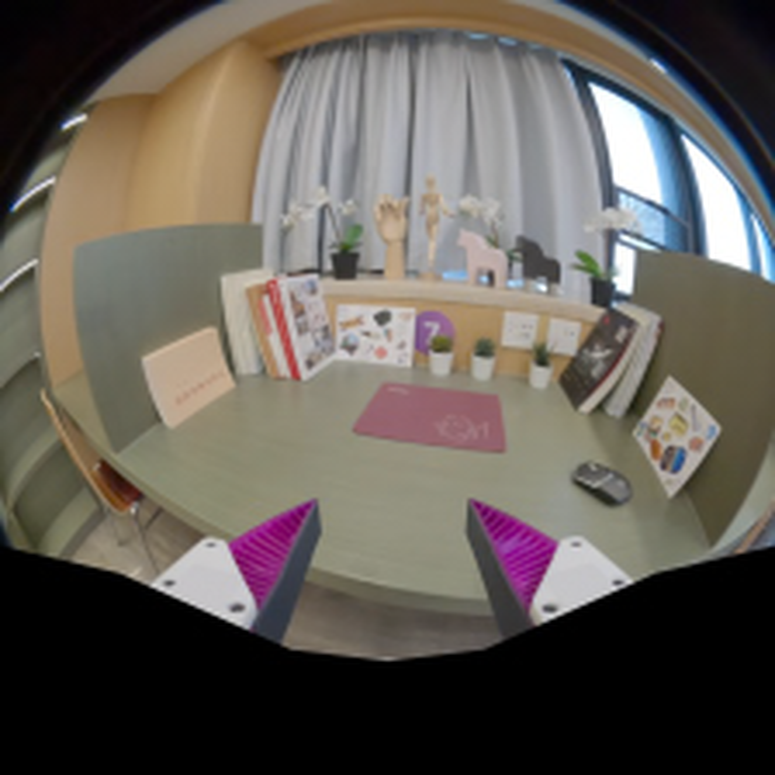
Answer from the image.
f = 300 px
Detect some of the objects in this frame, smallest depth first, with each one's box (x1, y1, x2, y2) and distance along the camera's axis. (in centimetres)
black computer mouse: [574, 460, 633, 505]; 33.9 cm
white orchid plant: [571, 208, 640, 280]; 50.6 cm
book: [560, 308, 640, 412]; 54.1 cm
maroon desk mat: [353, 384, 505, 453]; 55.9 cm
book: [266, 280, 301, 381]; 64.2 cm
small potted plant: [529, 343, 554, 388]; 64.8 cm
book: [246, 284, 280, 377]; 66.7 cm
black horse figurine: [512, 235, 560, 291]; 68.4 cm
small potted plant: [471, 339, 495, 381]; 69.2 cm
small potted plant: [429, 336, 453, 377]; 71.2 cm
wooden mannequin figure: [374, 194, 408, 280]; 71.6 cm
book: [221, 270, 273, 374]; 71.9 cm
book: [280, 273, 336, 381]; 72.0 cm
pink horse figurine: [457, 228, 509, 287]; 72.2 cm
wooden mannequin figure: [419, 176, 453, 280]; 77.3 cm
white orchid plant: [280, 187, 363, 253]; 79.1 cm
book: [336, 304, 415, 367]; 79.4 cm

